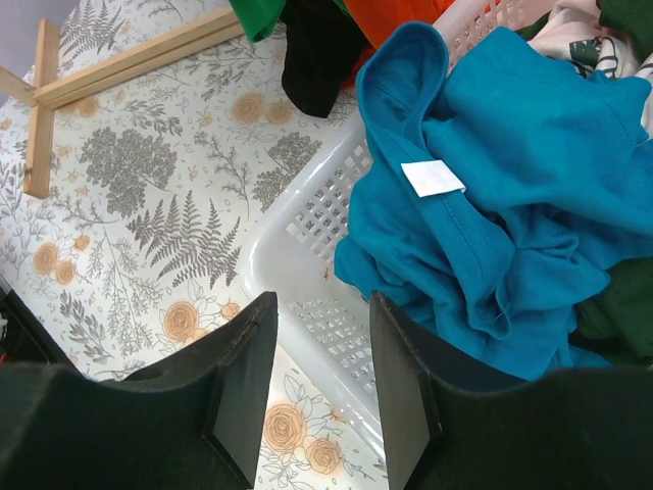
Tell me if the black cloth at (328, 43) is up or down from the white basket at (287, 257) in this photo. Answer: up
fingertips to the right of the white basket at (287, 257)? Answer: yes
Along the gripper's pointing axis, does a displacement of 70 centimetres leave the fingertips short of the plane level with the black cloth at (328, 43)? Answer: no
